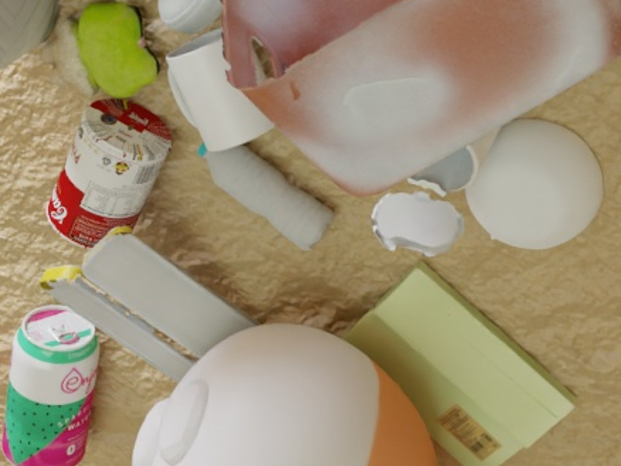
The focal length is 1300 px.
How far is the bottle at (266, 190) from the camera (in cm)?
118.0
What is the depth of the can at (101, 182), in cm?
121.6
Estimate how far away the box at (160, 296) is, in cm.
123.6
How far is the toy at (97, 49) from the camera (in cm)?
120.1
